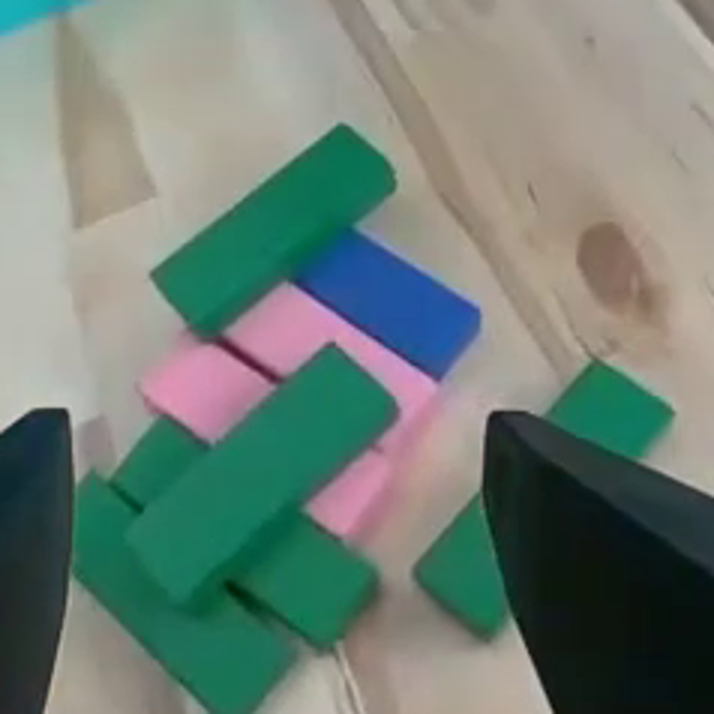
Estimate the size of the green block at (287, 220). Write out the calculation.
True size ≈ 7.4 cm
Edges: (177, 308), (375, 151)
Apparent size = √((375 - 177)² + (308 - 151)²) = 253 px
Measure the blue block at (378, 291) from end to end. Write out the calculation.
True size ≈ 4.8 cm
Edges: (322, 254), (462, 347)
Apparent size = √((462 - 322)² + (347 - 254)²) = 168 px
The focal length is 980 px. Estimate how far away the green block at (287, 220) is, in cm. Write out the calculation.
Depth = focal length · true size / apparent size = 980 · 7.4 / 253 = 28.7 cm
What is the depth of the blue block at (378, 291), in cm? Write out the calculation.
Depth = focal length · true size / apparent size = 980 · 4.8 / 168 = 28.0 cm
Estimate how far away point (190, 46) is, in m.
0.36
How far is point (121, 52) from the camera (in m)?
0.37
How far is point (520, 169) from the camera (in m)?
0.30
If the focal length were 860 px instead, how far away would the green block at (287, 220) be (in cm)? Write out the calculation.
Depth = focal length · true size / apparent size = 860 · 7.4 / 253 = 25.2 cm
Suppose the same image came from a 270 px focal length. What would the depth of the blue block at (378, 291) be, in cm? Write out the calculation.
Depth = focal length · true size / apparent size = 270 · 4.8 / 168 = 7.7 cm
